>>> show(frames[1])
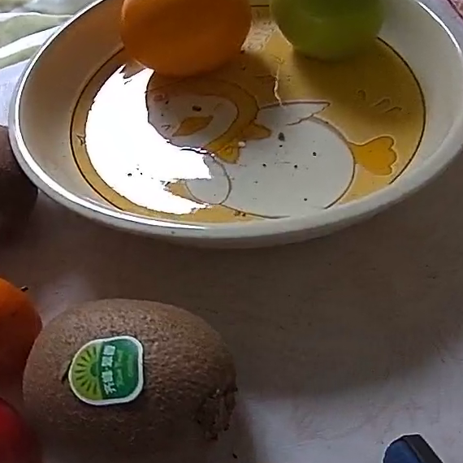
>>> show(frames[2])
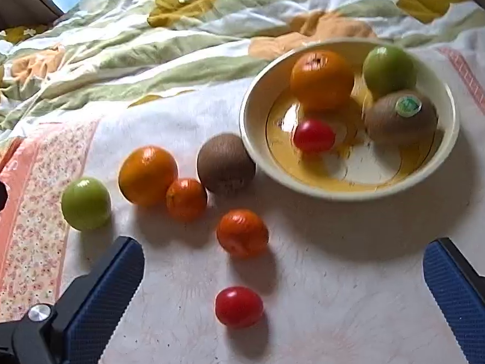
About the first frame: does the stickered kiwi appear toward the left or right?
Left
